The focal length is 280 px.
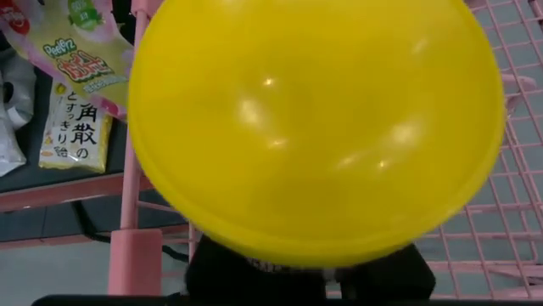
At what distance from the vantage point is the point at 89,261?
969 millimetres

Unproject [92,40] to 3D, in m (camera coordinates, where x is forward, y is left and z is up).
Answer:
(0.274, 0.177, 0.114)

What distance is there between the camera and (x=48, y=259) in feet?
3.319

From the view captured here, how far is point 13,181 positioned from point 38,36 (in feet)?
1.044

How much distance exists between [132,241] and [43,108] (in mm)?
521

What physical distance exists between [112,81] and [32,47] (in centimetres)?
8.7

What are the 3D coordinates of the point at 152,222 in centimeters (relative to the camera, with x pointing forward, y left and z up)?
(85.6, 36.3, -20.8)

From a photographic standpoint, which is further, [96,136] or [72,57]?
[96,136]

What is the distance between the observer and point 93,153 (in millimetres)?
430

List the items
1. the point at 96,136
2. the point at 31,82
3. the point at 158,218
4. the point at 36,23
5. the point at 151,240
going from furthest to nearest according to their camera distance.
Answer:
the point at 158,218 → the point at 31,82 → the point at 96,136 → the point at 36,23 → the point at 151,240

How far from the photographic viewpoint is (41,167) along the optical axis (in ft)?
1.543

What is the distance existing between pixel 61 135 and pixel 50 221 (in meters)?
0.708

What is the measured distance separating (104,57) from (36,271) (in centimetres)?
112.9

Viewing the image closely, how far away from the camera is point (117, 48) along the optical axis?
27.8 cm

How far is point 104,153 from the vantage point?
43.1 cm

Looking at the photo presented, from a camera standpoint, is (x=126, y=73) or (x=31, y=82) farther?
(x=31, y=82)

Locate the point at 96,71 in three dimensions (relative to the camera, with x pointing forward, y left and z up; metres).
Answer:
(0.320, 0.201, 0.096)

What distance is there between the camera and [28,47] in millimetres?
312

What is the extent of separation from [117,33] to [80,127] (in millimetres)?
246

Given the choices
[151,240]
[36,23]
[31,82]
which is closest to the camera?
[151,240]

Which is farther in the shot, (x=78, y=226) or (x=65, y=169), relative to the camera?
(x=78, y=226)

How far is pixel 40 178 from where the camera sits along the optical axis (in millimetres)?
466

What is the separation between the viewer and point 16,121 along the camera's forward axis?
48.5 cm
